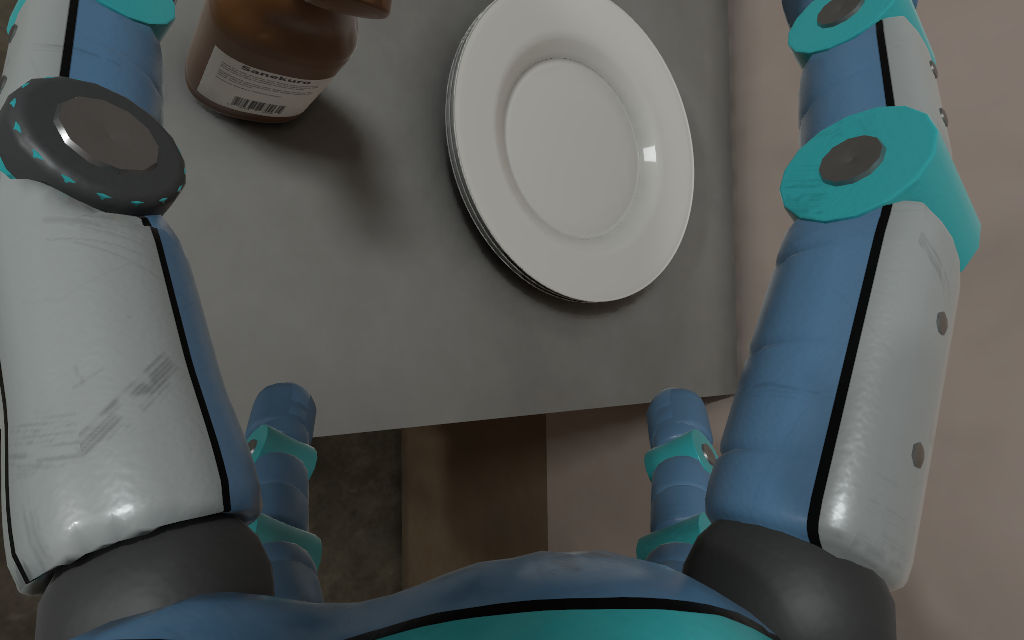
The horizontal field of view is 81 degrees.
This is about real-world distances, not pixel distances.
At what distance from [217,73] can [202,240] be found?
101mm

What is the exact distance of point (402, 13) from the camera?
17.93 inches

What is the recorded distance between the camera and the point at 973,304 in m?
0.50

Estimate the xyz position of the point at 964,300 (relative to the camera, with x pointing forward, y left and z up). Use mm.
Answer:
(505, -380, 16)

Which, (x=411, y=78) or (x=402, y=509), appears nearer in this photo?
(x=411, y=78)

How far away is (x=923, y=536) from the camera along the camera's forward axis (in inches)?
20.80

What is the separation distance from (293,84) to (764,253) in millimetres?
515

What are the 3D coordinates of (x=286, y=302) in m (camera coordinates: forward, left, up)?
(0.399, 0.150, 0.012)

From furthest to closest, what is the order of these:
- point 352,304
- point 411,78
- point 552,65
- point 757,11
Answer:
point 757,11, point 552,65, point 411,78, point 352,304

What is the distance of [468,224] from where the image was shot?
0.48m

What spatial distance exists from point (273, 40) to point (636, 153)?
1.199 feet

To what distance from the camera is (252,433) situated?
143 mm

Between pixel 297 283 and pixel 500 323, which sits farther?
pixel 500 323

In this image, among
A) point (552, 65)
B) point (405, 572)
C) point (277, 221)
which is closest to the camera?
point (277, 221)

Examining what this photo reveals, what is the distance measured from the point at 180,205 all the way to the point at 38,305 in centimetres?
36.4

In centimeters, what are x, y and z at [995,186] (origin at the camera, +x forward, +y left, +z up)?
(48.8, -39.3, 10.8)

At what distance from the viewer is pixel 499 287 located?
1.631ft

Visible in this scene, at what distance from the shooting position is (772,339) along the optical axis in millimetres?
56

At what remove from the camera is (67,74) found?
2.31 inches

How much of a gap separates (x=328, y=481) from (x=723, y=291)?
988 millimetres

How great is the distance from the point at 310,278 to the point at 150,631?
39.3cm

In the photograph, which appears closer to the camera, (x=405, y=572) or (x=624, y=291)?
(x=624, y=291)

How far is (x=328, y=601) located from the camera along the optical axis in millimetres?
1308
